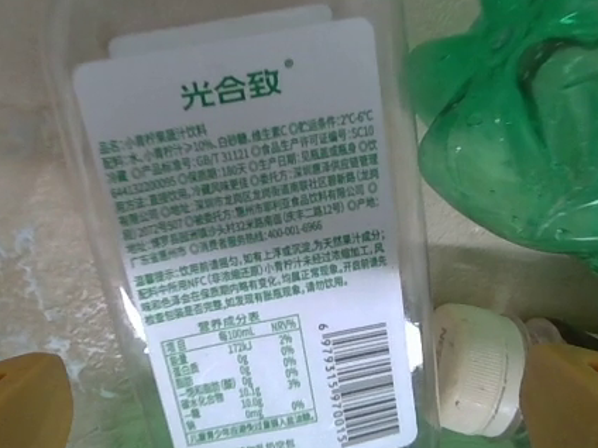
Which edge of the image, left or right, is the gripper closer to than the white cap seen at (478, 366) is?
left
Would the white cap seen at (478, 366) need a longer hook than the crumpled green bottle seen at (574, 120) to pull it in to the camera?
yes
